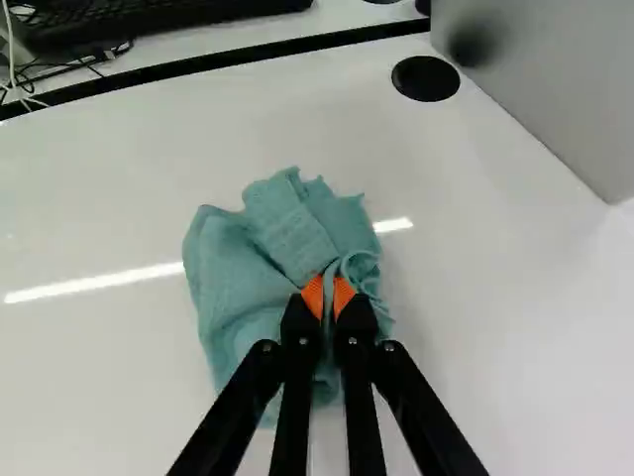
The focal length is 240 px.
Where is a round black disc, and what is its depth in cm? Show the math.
Location: (425, 78)
Edges: (391, 78), (459, 78)
Size in the image = 459 - 391 = 68 px
Actual size ≈ 9.0 cm
Depth = focal length · actual size / size in the image = 240 · 9.0 / 68 = 31.8 cm
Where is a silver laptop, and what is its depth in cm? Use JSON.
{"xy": [555, 88], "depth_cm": 22.0}
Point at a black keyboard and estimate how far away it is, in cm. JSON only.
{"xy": [150, 20], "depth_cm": 33.7}
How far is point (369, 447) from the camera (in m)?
0.081
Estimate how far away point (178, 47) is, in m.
0.346
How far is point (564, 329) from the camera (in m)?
0.197
